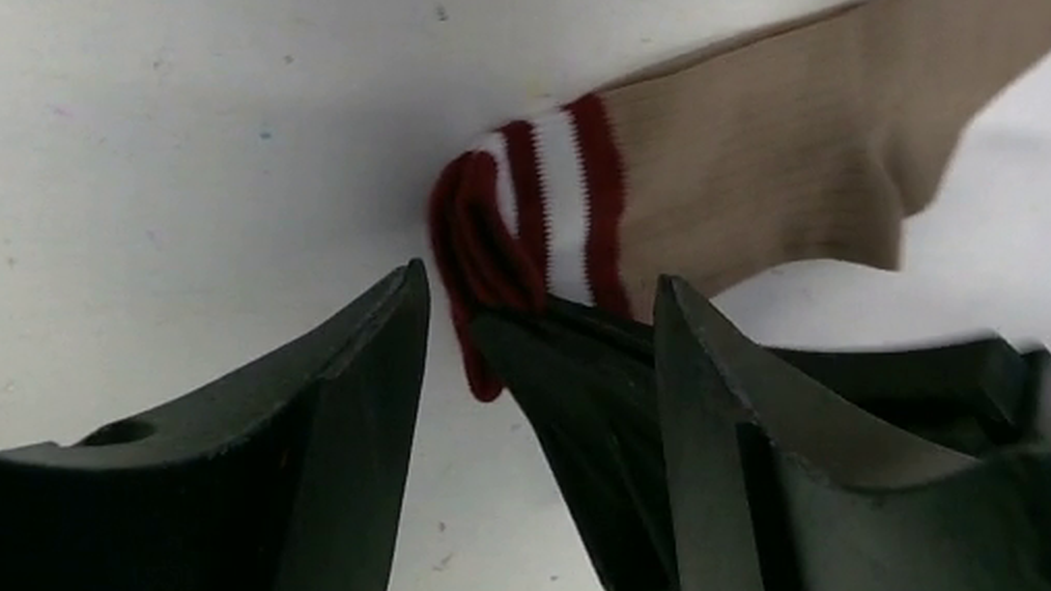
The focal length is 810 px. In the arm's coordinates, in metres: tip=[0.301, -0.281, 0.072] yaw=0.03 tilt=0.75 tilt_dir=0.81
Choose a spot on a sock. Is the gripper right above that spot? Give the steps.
Sock: pixel (790, 144)
Going straight down, the gripper lands at: (412, 185)
Gap right in the picture ≈ 0.124 m
Gap up in the picture ≈ -0.010 m, ignoring height (the point only appears above the landing spot because of the viewpoint)
Picture right, in the arm's axes = (cos(yaw), sin(yaw)) = (cos(0.03), sin(0.03)) = (1.000, 0.030)
Picture up, in the arm's axes = (-sin(yaw), cos(yaw)) = (-0.030, 1.000)
Move = gap right × picture right + gap up × picture up = 0.124 × (1.000, 0.030) + (-0.010) × (-0.030, 1.000) = (0.124, -0.006) m
New position = tip + move = (0.301, -0.281) + (0.124, -0.006) = (0.425, -0.287) m
Length of the move = √(0.124² + (-0.006)²) = 0.124 m
Lined up (within 0.02 m)? 0.124 ≥ 0.02, so no
